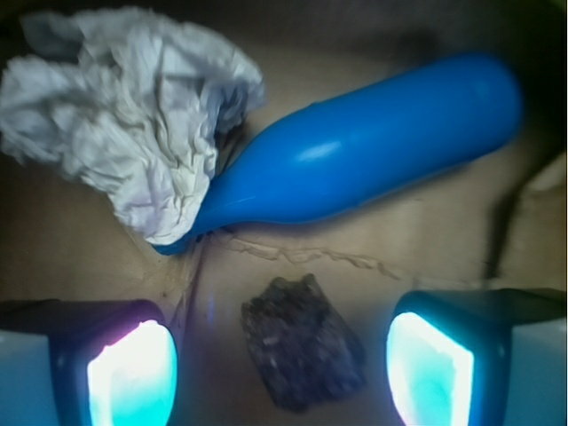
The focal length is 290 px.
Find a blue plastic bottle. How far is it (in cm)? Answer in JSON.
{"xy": [358, 145], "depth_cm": 7.5}
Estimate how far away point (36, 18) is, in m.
0.065
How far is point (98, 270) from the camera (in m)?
0.092
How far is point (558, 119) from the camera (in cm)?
10.2
